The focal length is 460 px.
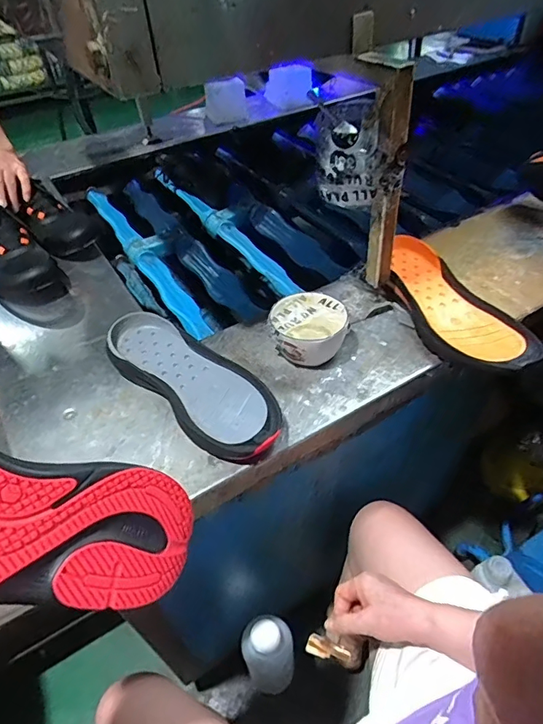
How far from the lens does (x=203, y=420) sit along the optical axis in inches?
22.02

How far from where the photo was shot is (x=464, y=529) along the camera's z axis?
1.220 m

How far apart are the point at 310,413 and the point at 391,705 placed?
31.8 centimetres

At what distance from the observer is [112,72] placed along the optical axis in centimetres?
41.8

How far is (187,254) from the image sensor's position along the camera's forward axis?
1.001 metres

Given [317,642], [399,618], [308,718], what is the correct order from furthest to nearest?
1. [308,718]
2. [317,642]
3. [399,618]

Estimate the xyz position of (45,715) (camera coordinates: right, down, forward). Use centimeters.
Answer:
(-46.9, 73.5, 95.6)

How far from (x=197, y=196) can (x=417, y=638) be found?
1045 millimetres

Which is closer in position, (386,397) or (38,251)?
(386,397)

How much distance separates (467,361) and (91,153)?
1236mm

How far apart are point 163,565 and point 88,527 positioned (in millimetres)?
68

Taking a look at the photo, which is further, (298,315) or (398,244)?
(398,244)

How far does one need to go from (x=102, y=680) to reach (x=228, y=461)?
82.8cm

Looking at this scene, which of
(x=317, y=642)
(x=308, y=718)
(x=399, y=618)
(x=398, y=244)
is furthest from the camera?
(x=308, y=718)

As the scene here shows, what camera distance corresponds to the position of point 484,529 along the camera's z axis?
1.204 m

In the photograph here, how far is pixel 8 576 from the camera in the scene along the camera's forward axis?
10.62 inches

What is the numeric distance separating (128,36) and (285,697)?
1.157 m

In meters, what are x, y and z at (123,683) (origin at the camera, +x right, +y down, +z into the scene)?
(-0.184, 0.399, 0.571)

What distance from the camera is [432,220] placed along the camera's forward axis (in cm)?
109.7

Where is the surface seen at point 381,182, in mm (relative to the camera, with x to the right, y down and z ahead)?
(138, -225, 575)

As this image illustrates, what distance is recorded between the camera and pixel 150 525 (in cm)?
34.1

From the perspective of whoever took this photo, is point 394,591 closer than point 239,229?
Yes

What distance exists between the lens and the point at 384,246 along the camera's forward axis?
64.5cm
